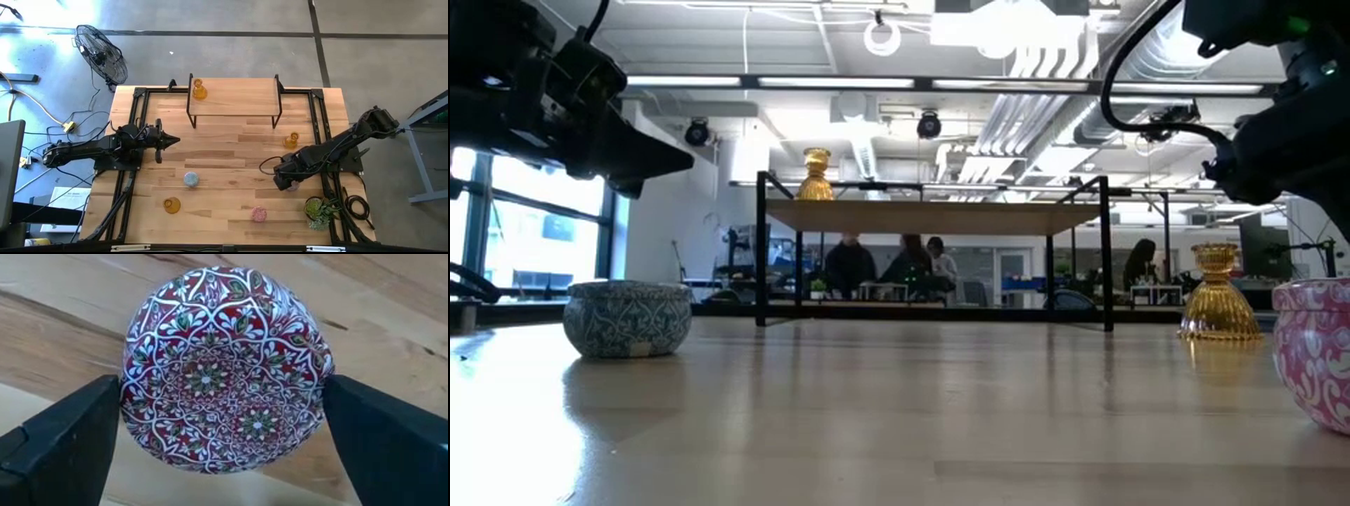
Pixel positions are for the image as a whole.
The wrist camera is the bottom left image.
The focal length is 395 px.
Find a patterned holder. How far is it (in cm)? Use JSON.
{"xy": [223, 371], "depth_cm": 10.4}
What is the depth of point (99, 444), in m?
0.09
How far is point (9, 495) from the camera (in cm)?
5.2
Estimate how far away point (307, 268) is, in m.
0.13
